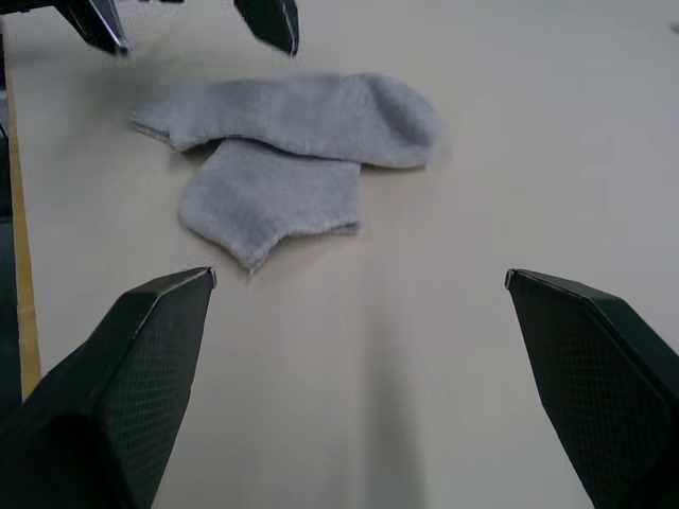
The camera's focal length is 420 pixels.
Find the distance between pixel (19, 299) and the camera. 17.5 cm.
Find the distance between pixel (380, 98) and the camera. 26.5 cm.
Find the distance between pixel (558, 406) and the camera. 7.8 cm.
